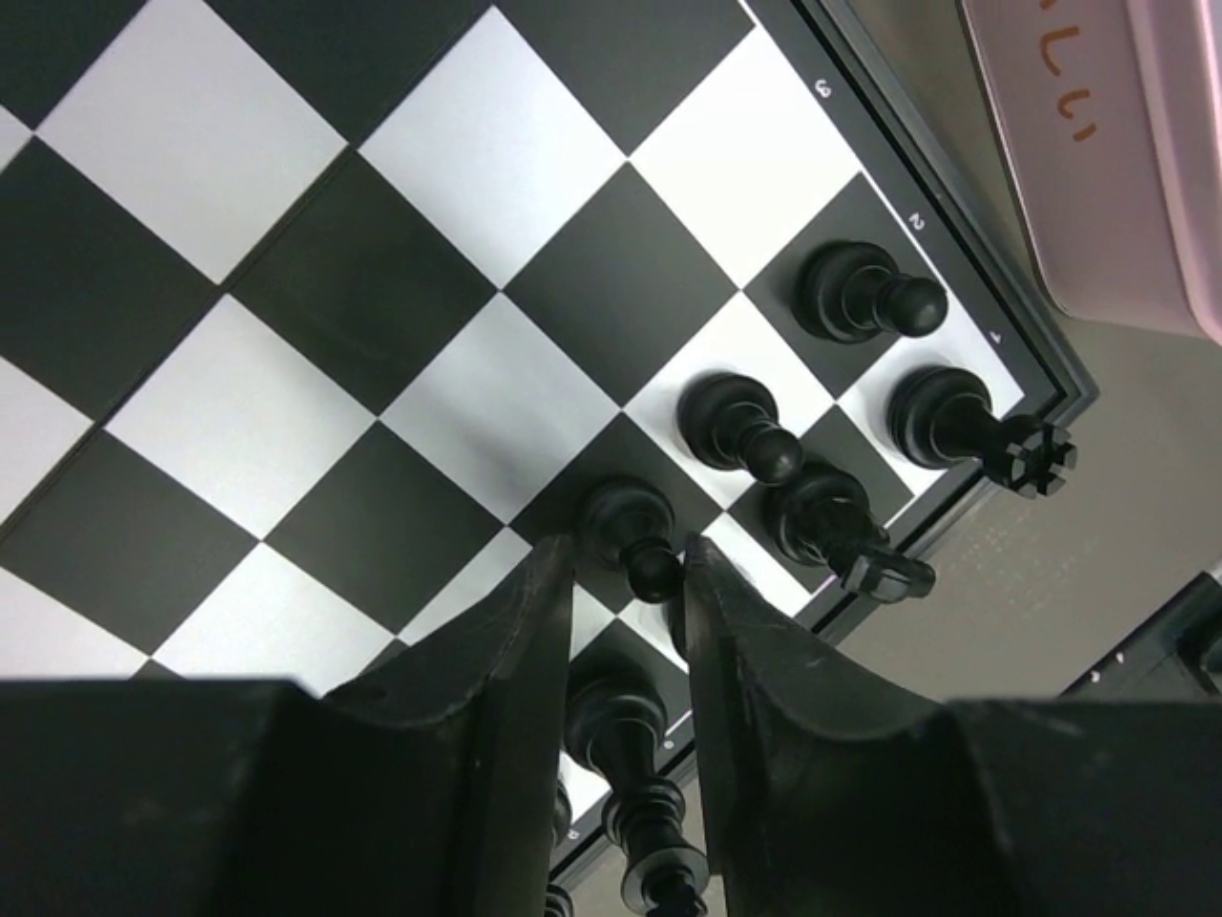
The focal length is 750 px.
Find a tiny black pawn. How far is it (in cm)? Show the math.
Pixel: (732, 428)
Edges: (697, 457), (777, 409)
Span in pixels = sqrt((777 - 697)**2 + (457 - 409)**2) = 93 px
Real span ~ 2.0 cm
Depth = focal length * real span / span in pixels = 750 * 2.0 / 93 = 16.1 cm
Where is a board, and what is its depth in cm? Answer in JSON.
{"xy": [371, 276], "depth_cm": 14.1}
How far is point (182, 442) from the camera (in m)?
0.14
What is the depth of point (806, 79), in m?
0.15
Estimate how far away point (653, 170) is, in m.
0.15
